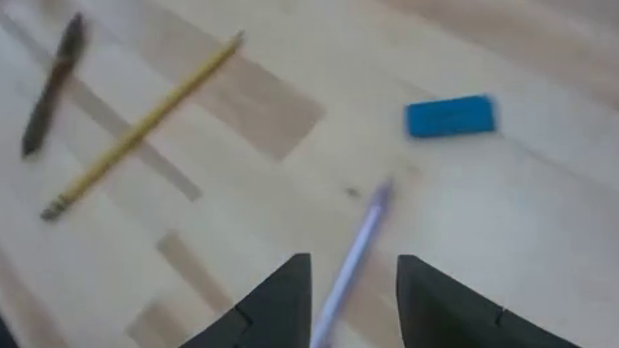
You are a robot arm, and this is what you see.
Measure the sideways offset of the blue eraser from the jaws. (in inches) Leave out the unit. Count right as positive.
2.8

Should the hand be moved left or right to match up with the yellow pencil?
left

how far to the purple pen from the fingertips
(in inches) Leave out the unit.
4.8

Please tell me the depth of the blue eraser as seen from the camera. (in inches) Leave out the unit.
9.6

